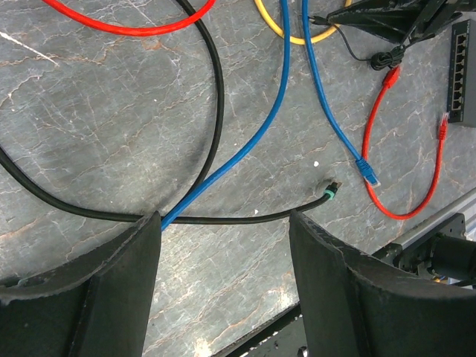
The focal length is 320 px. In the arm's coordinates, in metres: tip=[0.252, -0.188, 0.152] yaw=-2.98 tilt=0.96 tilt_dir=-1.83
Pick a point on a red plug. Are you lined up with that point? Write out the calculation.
Red plug: at (392, 76)
Spot straight below the gripper: (142, 197)
Gap right in the picture: about 0.332 m
Gap up in the picture: about 0.147 m
Picture right, in the arm's axes = (cos(yaw), sin(yaw)) = (cos(-2.98), sin(-2.98)) = (-0.987, -0.161)
Picture up, in the arm's axes = (-sin(yaw), cos(yaw)) = (0.161, -0.987)
Move = gap right * picture right + gap up * picture up = 0.332 * (-0.987, -0.161) + 0.147 * (0.161, -0.987) = (-0.304, -0.199) m
Goal = tip + move = (0.252, -0.188) + (-0.304, -0.199) = (-0.052, -0.387) m
Distance to move = sqrt((-0.304)^2 + (-0.199)^2) = 0.363 m
Lined up (within 0.02 m)? 0.363 >= 0.02, so no
